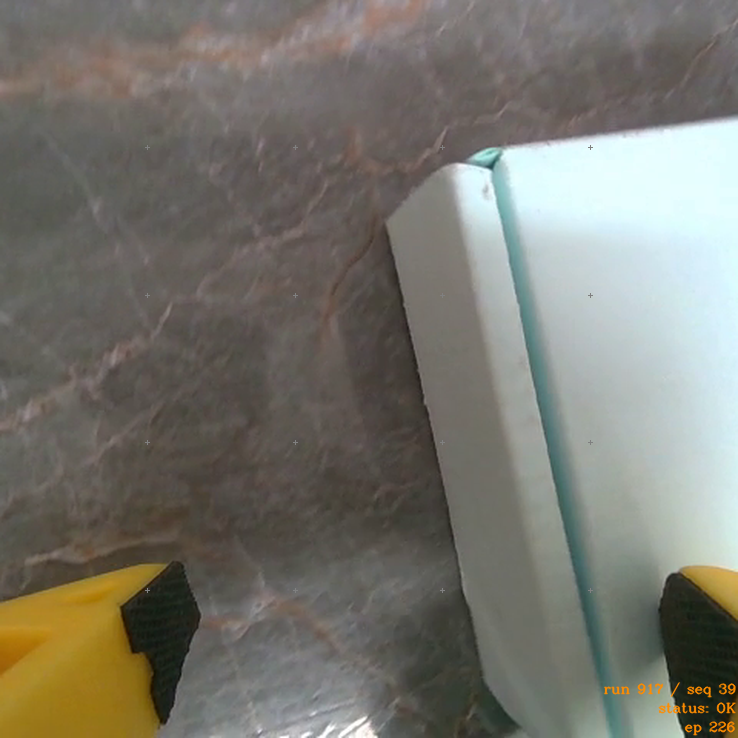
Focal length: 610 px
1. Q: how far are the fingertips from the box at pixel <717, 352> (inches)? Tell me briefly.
About 2.5 inches from the box at pixel <717, 352>.
